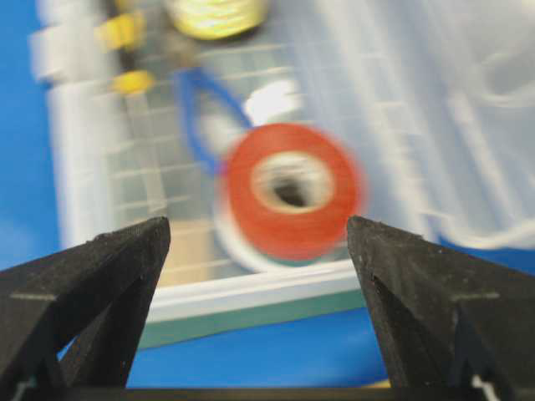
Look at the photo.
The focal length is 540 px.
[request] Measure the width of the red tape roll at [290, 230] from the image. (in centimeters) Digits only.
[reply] 7.4
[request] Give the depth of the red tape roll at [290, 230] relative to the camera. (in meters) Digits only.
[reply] 0.276
